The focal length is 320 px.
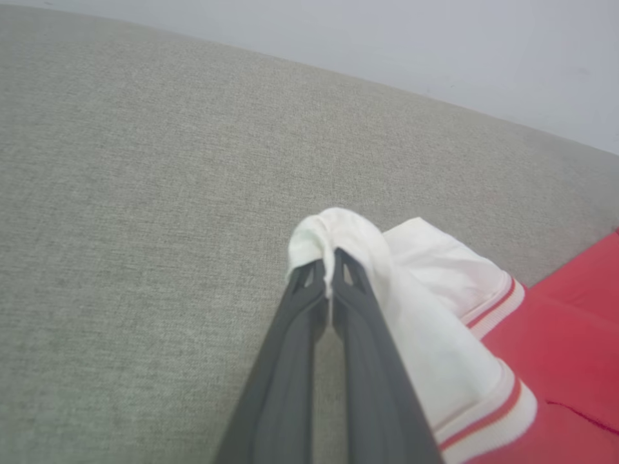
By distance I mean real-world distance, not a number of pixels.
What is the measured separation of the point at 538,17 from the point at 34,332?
71.7 cm

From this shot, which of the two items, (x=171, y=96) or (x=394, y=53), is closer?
(x=171, y=96)

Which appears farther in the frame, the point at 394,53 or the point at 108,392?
the point at 394,53

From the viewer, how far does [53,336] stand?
0.15 metres

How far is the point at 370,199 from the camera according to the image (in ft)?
0.77

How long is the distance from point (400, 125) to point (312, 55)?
29.8 cm

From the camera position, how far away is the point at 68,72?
0.26m

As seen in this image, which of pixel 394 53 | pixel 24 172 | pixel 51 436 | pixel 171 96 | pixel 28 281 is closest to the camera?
pixel 51 436

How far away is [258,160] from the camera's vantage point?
0.777 feet

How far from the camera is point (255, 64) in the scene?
0.34 m

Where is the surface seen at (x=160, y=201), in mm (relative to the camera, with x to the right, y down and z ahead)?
(-90, -19, 198)

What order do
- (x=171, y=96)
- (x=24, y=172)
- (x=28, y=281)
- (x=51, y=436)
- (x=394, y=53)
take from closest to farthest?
(x=51, y=436), (x=28, y=281), (x=24, y=172), (x=171, y=96), (x=394, y=53)

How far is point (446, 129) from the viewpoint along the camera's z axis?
0.34m

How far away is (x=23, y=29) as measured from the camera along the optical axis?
30.2cm

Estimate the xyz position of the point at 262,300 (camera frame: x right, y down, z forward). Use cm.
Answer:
(-2.5, 3.7, 17.4)

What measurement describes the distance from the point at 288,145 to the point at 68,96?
0.17 meters

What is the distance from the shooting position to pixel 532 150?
366 millimetres

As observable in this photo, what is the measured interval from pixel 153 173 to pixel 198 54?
197 millimetres

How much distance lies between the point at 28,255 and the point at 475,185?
12.58 inches

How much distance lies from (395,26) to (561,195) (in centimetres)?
37.4

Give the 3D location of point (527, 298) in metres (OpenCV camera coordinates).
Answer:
(0.153, 0.047, 0.207)

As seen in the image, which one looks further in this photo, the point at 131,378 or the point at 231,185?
the point at 231,185

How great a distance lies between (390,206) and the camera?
23.6 cm
